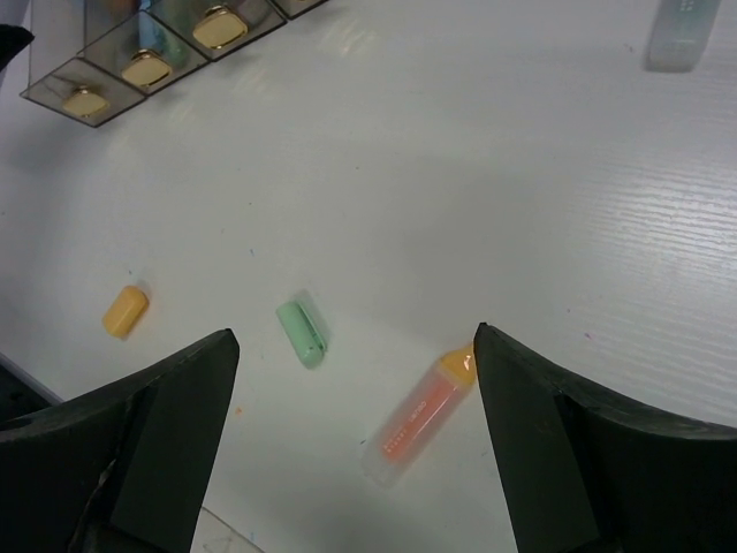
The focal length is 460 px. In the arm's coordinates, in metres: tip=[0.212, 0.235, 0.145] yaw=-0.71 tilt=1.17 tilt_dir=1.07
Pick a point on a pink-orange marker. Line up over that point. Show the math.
Pink-orange marker: at (428, 406)
Where the gripper would land: (454, 359)
Error right in the image ~ -0.015 m
Error up in the image ~ -0.024 m
Image right, in the arm's axes = (cos(yaw), sin(yaw)) = (cos(-0.71), sin(-0.71)) = (0.758, -0.652)
Image up, in the arm's axes = (-sin(yaw), cos(yaw)) = (0.652, 0.758)
Move = error right * image right + error up * image up = -0.015 * (0.758, -0.652) + (-0.024) * (0.652, 0.758) = (-0.027, -0.008) m
Target = tip + move = (0.212, 0.235) + (-0.027, -0.008) = (0.185, 0.227) m
Distance to move = sqrt((-0.027)**2 + (-0.008)**2) = 0.028 m
Lined up before moving (within 0.02 m)? 0.028 >= 0.02, so no
